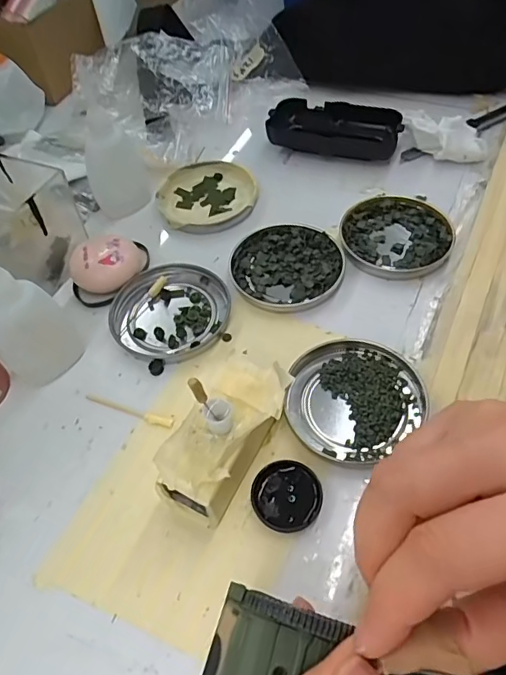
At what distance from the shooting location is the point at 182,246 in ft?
1.29

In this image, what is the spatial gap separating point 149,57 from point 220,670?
0.51m

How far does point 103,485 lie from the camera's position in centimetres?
27.8

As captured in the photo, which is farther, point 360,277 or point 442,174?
point 442,174

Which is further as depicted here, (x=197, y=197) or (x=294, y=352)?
(x=197, y=197)

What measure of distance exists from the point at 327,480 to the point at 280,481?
2.5 cm

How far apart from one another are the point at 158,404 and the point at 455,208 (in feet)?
0.89

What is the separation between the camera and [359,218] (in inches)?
15.06

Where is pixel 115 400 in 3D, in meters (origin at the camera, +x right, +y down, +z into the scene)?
(-0.083, 0.038, 0.309)

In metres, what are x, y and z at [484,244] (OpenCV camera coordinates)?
(0.163, -0.065, 0.358)

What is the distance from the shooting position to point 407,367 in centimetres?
30.1

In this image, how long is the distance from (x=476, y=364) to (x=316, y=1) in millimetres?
422

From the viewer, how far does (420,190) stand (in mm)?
404

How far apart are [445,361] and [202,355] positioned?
149mm

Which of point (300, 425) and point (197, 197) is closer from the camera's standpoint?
point (300, 425)

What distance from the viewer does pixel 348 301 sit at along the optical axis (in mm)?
339

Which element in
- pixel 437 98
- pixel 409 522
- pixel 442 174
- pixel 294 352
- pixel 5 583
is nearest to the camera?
pixel 409 522

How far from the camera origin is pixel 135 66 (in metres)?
0.50

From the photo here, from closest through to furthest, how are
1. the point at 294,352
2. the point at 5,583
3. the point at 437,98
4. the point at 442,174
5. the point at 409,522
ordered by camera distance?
the point at 409,522, the point at 5,583, the point at 294,352, the point at 442,174, the point at 437,98

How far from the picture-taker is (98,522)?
0.27 metres

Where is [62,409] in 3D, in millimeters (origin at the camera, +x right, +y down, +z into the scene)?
(-115, 44, 308)

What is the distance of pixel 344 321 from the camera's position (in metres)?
0.33

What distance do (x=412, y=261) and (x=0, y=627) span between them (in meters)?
0.32
